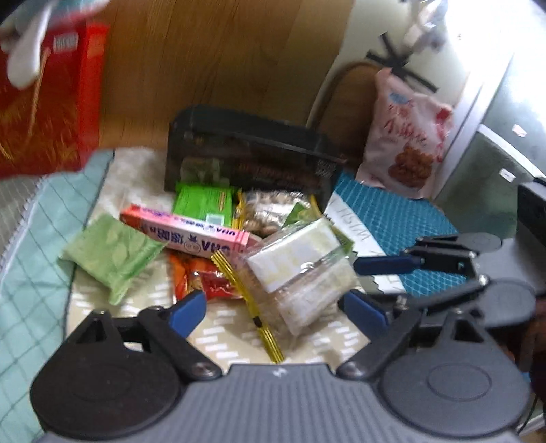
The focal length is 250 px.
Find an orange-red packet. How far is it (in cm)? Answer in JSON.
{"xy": [205, 279], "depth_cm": 18.6}
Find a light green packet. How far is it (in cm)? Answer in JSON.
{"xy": [109, 252], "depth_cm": 16.0}
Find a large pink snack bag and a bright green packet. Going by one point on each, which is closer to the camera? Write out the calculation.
Large pink snack bag: at (406, 136), depth ≈ 40.4 cm
Bright green packet: at (205, 198), depth ≈ 25.0 cm
Compare the depths: 25.0 < 40.4
Closer to the camera: bright green packet
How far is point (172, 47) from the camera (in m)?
0.274
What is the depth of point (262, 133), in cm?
35.9
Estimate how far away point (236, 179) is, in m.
0.268
